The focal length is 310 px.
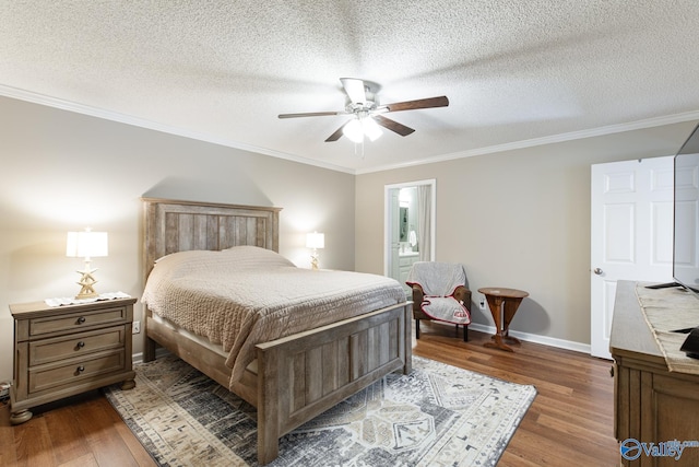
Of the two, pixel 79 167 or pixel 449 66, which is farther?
pixel 79 167

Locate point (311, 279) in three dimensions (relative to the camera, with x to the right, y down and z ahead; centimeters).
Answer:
(-33, 40, 270)

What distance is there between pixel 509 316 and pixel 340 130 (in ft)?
9.04

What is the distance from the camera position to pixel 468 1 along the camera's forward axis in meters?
1.51

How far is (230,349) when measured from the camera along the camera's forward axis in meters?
1.85

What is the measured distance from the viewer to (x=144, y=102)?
2.68 m

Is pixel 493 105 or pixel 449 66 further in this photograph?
pixel 493 105

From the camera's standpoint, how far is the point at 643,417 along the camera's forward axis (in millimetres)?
876

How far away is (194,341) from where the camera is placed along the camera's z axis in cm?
234

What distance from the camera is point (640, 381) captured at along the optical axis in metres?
0.88

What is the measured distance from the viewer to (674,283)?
1.99m

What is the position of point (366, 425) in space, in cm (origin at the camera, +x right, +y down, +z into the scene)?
(11, 127, 206)

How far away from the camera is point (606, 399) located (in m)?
2.39

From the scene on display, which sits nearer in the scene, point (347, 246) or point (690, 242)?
point (690, 242)

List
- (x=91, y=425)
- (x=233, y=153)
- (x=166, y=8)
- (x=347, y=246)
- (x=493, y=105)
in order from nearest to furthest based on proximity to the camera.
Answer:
(x=166, y=8)
(x=91, y=425)
(x=493, y=105)
(x=233, y=153)
(x=347, y=246)

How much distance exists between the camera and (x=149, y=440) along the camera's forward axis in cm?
191

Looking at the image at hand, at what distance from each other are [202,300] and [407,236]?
4.42m

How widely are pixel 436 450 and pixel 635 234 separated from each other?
111 inches

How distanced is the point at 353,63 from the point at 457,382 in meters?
2.62

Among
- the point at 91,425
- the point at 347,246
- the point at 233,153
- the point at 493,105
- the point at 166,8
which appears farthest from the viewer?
the point at 347,246

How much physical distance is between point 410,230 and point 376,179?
138 cm

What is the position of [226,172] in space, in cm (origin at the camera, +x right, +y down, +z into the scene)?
(-149, -74, 377)

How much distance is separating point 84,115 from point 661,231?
5.34 metres
